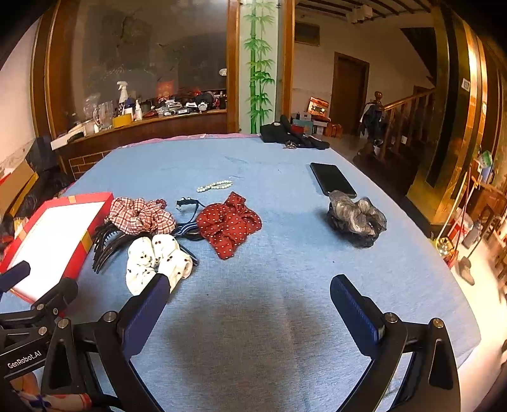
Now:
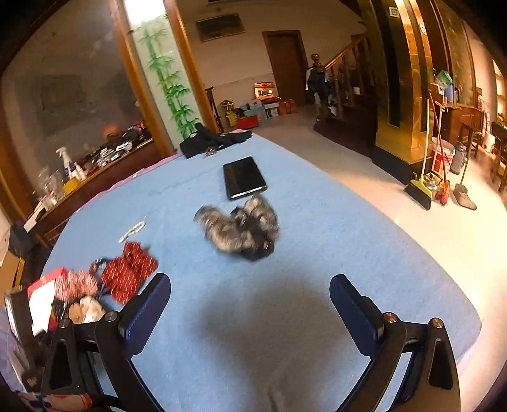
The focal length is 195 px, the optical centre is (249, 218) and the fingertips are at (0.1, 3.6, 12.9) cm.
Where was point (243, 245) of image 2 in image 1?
[370, 231]
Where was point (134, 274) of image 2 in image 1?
[245, 226]
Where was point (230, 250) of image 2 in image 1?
[361, 233]
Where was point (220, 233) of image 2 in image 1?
[357, 216]
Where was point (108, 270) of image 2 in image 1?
[209, 212]
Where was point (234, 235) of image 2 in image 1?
[363, 222]
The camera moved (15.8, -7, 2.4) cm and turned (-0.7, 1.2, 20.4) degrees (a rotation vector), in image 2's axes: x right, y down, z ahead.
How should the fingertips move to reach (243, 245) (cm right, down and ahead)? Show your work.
In image 1: (370, 231)
Lens distortion: too large to triangulate
Depth by eye: about 21.8 cm
Right of the camera: about -0.8 cm
Down from the camera: about 2.9 cm
Offset = (right, down, depth) - fingertips = (-0.8, 2.9, 21.8) - (0.1, 3.6, 12.9) = (-0.9, -0.7, 8.9) cm
Between the fingers? no
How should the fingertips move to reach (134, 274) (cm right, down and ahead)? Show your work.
In image 1: (245, 226)
Lens distortion: too large to triangulate
Depth by eye: about 24.1 cm
Right of the camera: about -17.0 cm
Down from the camera: about 8.2 cm
Offset = (right, down, depth) - fingertips = (-17.0, 8.2, 24.1) - (0.1, 3.6, 12.9) = (-17.1, 4.6, 11.2) cm
Between the fingers? no
